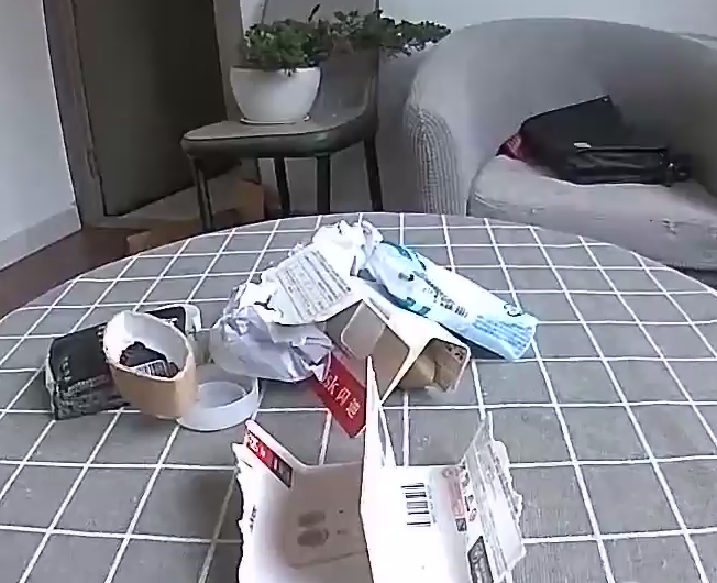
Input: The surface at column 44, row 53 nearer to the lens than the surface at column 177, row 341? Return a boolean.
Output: false
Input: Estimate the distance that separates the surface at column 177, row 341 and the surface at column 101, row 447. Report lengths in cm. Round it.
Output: About 6 cm apart.
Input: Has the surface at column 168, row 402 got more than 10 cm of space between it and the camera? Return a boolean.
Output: true
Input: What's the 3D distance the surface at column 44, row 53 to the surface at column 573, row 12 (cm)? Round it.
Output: It's about 186 cm.
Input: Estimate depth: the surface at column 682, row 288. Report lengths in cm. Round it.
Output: The depth is 39 cm.
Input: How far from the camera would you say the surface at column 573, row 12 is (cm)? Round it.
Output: The depth is 153 cm.
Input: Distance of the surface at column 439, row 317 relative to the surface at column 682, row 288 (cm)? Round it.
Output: The distance is about 19 cm.
